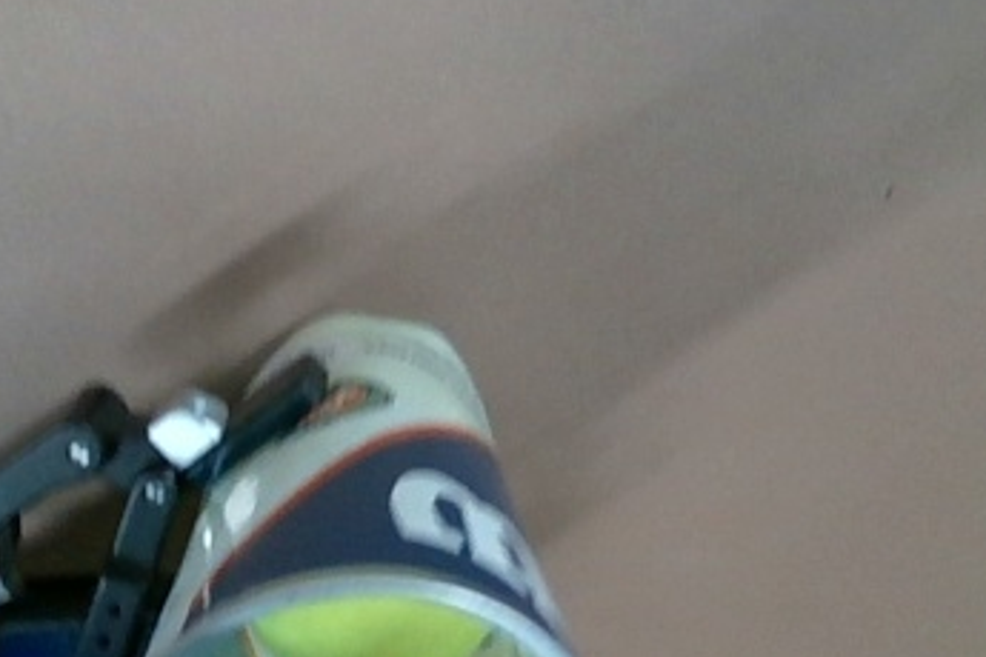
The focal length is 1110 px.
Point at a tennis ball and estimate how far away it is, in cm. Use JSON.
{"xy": [367, 635], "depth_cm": 20.9}
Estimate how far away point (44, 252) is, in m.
0.33
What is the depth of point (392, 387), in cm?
26.5
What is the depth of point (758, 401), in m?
0.38
